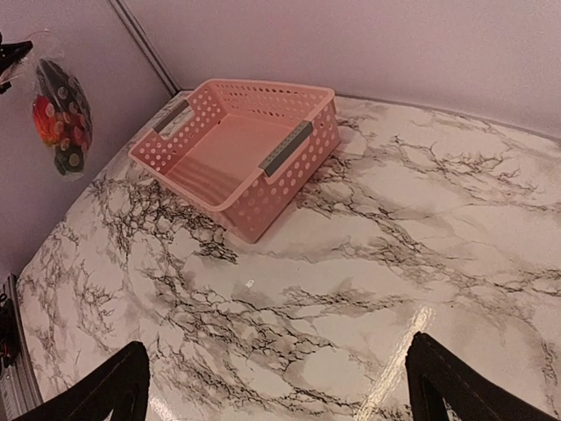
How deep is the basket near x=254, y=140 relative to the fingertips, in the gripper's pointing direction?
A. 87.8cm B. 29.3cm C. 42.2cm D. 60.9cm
C.
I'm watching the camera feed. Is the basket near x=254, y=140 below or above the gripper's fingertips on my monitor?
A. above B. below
A.
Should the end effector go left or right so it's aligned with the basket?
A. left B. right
A.
